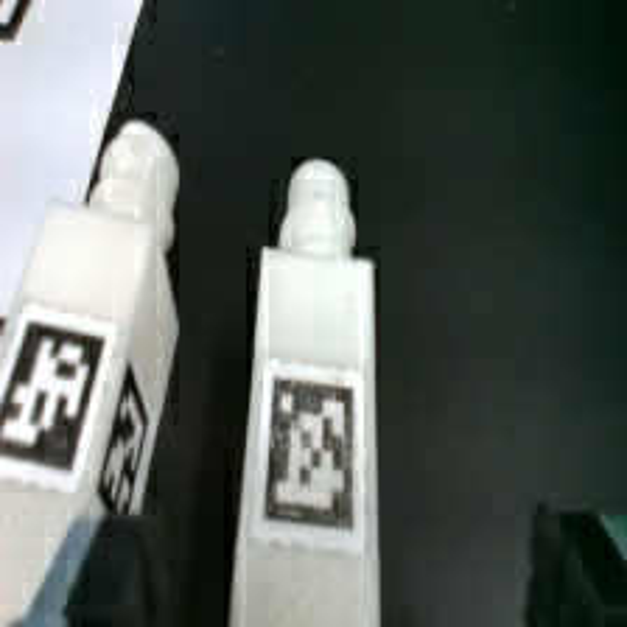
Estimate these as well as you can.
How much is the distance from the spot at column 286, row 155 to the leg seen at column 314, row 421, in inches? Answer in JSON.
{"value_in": 3.5}
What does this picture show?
It shows two white tapered pieces with black-and-white printed markers on a dark surface, seen between a gripper's fingers.
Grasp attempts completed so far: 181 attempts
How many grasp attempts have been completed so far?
181 attempts
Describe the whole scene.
Two pale, tapered pieces with rounded, ridged ends lie on a dark surface, each carrying black-and-white square-patterned markers. A white sheet is partly visible at the upper left. Dark gripper fingers show at the lower left and lower right edges.
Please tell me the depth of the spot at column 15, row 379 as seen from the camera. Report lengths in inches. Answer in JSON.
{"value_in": 4.1}
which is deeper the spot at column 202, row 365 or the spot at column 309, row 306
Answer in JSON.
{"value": "spot at column 202, row 365"}
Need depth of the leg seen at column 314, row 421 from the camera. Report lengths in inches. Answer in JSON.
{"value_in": 4.0}
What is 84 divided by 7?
12
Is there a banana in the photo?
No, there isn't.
